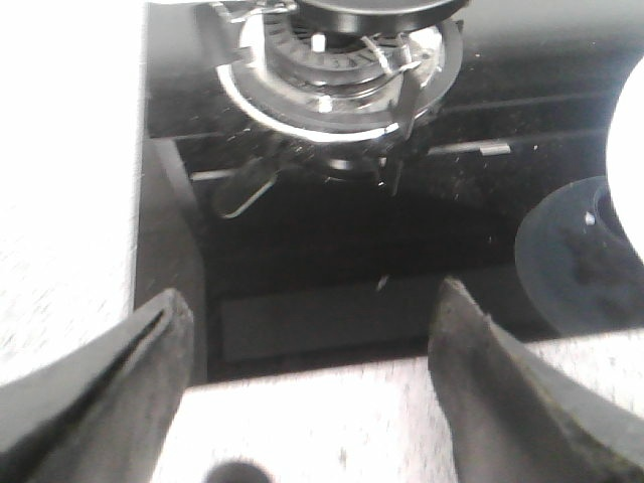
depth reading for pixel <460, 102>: 0.369 metres
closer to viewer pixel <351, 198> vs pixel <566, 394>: pixel <566, 394>
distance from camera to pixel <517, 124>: 0.357 metres
